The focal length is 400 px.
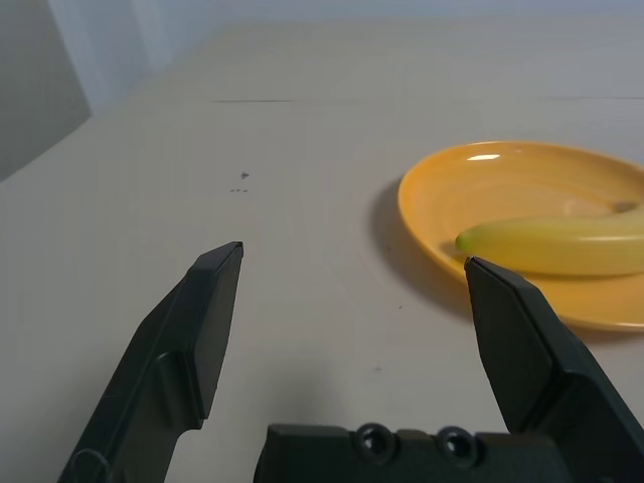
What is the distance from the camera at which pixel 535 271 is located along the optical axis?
21.9 cm

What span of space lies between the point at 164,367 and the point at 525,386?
0.078 m

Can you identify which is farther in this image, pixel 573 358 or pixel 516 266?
pixel 516 266

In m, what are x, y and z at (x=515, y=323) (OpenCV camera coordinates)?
(0.047, 0.019, 0.095)

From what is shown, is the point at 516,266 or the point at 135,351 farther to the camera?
the point at 516,266

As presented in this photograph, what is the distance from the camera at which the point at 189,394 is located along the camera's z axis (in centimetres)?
8.5

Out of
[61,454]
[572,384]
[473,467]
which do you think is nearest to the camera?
[473,467]

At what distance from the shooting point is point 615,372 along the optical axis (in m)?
0.179

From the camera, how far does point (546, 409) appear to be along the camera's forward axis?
8.5cm

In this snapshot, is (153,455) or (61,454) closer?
(153,455)

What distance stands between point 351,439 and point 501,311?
60 mm

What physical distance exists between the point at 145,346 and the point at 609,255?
226mm

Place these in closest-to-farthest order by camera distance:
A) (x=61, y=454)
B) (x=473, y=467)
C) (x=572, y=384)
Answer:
(x=473, y=467)
(x=572, y=384)
(x=61, y=454)

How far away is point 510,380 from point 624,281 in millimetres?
171

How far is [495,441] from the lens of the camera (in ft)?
0.199

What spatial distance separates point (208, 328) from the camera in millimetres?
92

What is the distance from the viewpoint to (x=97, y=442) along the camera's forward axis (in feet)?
0.204

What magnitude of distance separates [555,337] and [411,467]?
0.159 feet

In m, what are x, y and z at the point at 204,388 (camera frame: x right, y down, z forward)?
(-0.026, 0.033, 0.089)

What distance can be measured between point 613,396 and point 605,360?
0.139m

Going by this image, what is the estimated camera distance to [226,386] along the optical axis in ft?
0.616

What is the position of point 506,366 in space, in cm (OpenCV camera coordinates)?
(4.6, 3.0, 9.8)

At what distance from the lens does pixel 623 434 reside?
0.069 metres
